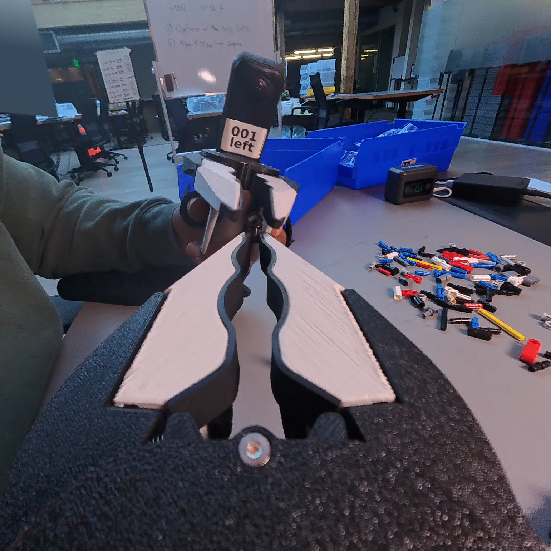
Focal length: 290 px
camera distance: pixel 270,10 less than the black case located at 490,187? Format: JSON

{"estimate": false}

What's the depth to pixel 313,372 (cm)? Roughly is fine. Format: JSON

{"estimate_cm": 7}

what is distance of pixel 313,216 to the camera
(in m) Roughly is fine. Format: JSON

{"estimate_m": 0.52}

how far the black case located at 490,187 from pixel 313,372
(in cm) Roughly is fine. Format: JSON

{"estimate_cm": 60}

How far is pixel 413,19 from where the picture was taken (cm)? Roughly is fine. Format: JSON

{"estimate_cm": 499}

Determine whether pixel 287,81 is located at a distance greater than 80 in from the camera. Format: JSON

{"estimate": true}

